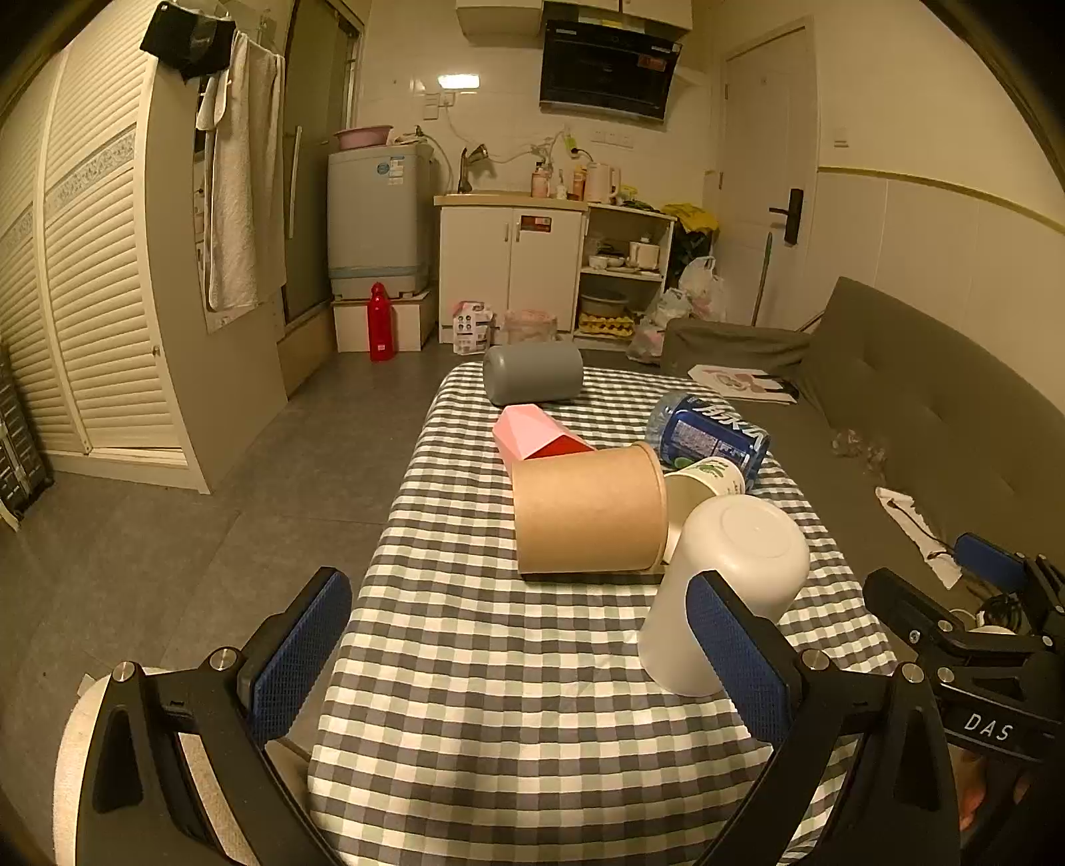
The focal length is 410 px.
left or right: which way does the pink box @ <526, 434> go to reach the white cup @ <715, 476>?
Answer: Right
Is the 15 centimeters finger gap too small to fit the brown paper cup @ <586, 512>?
Answer: No
